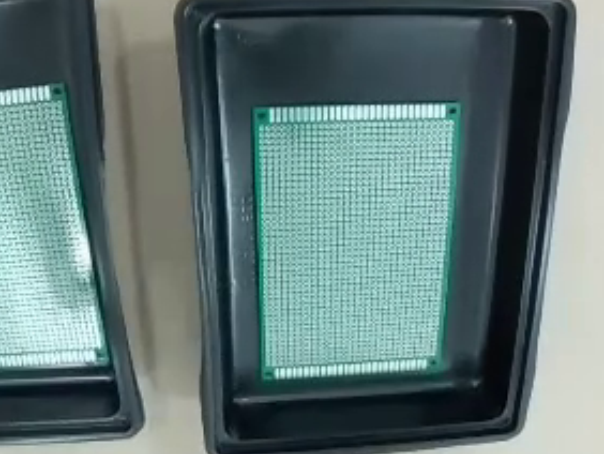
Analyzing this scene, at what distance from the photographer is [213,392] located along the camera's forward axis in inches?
11.87

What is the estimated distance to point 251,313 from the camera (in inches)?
12.54

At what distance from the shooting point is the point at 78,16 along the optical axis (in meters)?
0.24

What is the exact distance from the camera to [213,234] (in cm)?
28.5

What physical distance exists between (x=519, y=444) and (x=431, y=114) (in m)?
0.18

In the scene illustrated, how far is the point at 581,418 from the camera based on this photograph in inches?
14.34

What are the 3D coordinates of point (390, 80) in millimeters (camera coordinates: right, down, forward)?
(34, -56, 289)

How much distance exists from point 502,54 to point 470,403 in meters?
0.15

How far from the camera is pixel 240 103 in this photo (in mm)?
286

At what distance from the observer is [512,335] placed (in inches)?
12.13

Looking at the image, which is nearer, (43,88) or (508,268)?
(43,88)

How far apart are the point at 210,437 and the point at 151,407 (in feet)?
0.14

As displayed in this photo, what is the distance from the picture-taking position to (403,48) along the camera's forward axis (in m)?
0.28

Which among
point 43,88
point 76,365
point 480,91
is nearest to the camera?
point 43,88

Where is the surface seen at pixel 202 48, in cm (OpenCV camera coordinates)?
(-3.2, -6.0, 25.1)

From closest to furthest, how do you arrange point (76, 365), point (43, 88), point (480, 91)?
point (43, 88) → point (480, 91) → point (76, 365)

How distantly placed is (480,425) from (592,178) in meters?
0.12

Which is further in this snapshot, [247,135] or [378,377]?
[378,377]

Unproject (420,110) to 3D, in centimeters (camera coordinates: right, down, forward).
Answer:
(4.6, -4.6, 29.5)

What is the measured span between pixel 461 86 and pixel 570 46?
4.8 cm

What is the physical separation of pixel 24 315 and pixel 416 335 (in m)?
0.17

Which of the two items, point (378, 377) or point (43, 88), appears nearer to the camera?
point (43, 88)

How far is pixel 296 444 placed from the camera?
313mm
